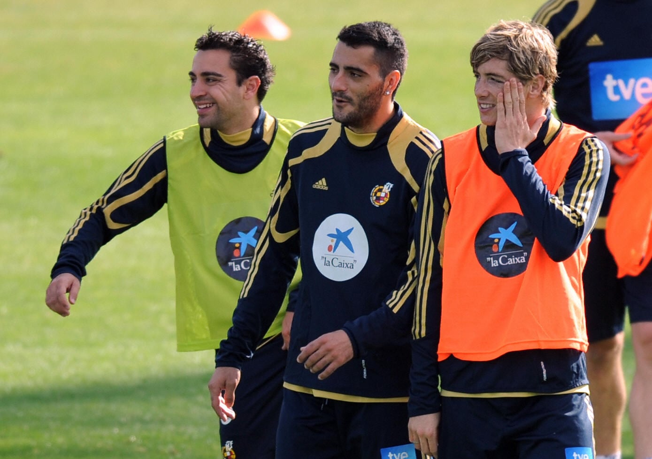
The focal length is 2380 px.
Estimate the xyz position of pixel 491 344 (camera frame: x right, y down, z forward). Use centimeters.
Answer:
(56, 39, 811)

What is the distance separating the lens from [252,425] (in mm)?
11367

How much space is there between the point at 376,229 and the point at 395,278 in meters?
0.21

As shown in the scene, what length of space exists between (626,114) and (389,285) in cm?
313

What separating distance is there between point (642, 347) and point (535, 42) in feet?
11.0

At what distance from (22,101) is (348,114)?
46.1m

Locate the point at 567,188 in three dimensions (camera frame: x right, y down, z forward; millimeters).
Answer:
(829, -140, 8164)

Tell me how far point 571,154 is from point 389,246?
3.94ft

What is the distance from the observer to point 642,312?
11375mm

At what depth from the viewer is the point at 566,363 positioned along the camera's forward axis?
8.12 meters

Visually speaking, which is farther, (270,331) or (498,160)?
(270,331)

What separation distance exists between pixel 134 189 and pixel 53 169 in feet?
107

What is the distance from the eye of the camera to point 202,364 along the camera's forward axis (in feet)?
73.3

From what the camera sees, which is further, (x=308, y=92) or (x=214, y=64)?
(x=308, y=92)

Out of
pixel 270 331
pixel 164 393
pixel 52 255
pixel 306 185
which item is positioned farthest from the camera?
pixel 52 255

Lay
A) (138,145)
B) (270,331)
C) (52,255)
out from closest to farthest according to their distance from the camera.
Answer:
(270,331)
(52,255)
(138,145)

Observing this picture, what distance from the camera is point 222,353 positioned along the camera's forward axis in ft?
32.2

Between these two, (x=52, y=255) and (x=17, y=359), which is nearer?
(x=17, y=359)

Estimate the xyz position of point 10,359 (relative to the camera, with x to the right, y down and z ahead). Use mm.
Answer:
(-3000, 1237, 22609)

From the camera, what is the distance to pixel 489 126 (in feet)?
27.7

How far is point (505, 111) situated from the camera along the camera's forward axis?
26.9 ft

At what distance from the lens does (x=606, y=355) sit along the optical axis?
12.2 m

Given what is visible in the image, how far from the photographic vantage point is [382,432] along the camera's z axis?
9.20 m
